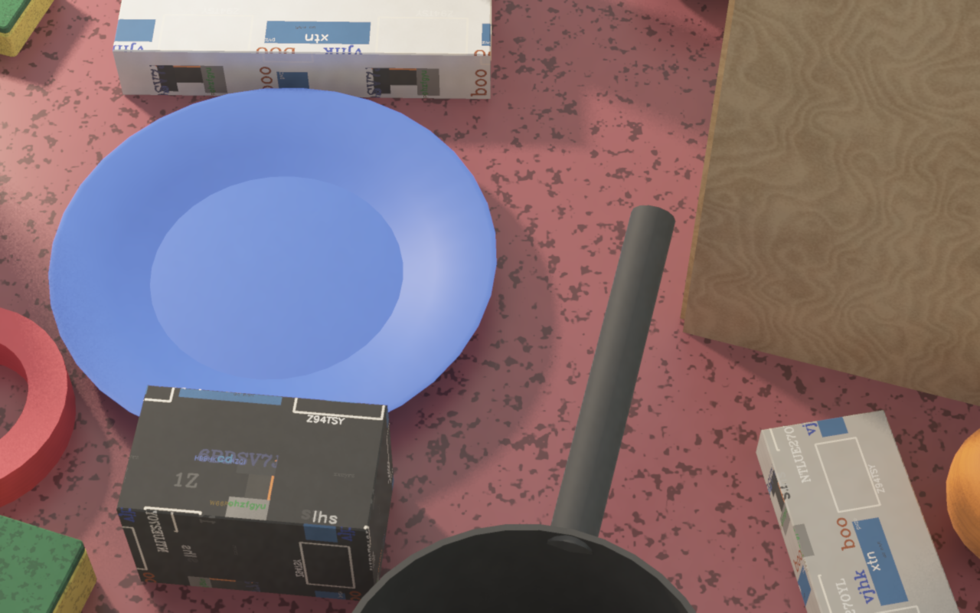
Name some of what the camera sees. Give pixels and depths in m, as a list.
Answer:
- plate [274,253]: 0.986 m

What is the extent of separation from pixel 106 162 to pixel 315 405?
0.789 feet

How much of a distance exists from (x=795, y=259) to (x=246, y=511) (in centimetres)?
29.6

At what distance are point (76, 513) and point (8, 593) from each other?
0.076 metres

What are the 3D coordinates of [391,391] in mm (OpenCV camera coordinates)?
(-51, 44, 916)

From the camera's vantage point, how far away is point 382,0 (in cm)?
105.2

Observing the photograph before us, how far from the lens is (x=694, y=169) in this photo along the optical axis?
1027 mm

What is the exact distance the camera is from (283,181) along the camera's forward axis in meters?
1.016

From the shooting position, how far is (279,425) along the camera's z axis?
840 mm

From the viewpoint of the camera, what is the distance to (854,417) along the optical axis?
90.2cm

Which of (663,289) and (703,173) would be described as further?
(663,289)

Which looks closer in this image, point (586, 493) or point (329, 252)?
point (586, 493)

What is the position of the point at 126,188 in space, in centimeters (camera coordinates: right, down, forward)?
(-20.4, -6.6, 99.8)

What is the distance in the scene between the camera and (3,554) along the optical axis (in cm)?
84.0

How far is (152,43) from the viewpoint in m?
1.032

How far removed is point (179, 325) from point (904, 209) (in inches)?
15.21

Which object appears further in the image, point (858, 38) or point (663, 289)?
point (663, 289)

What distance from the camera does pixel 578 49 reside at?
3.551ft
